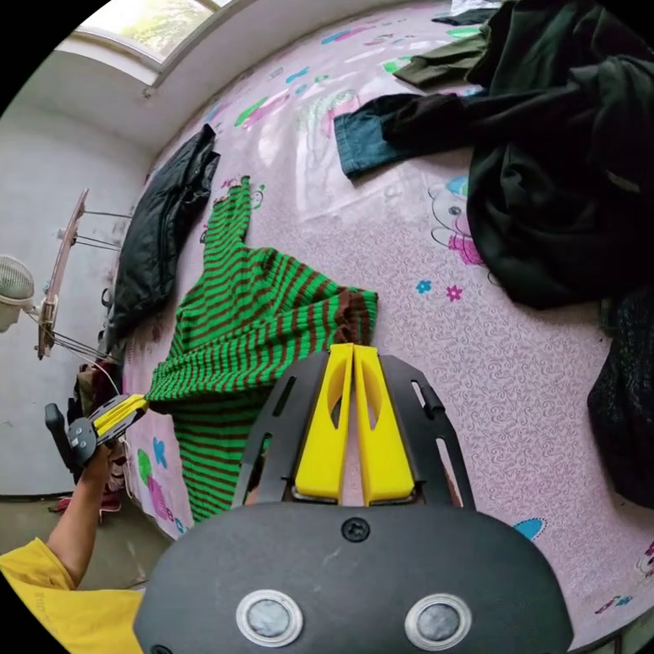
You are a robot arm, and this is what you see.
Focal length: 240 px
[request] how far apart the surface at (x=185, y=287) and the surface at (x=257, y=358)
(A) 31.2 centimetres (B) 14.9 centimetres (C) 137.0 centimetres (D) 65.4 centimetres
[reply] A
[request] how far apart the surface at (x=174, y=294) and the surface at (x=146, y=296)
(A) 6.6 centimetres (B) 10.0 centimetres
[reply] A
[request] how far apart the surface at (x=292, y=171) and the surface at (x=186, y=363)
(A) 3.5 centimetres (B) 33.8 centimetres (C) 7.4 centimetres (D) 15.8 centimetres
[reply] B
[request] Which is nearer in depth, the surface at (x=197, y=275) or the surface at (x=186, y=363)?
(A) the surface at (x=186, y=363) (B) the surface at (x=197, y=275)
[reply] A
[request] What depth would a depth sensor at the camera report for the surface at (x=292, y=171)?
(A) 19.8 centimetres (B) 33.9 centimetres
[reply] B
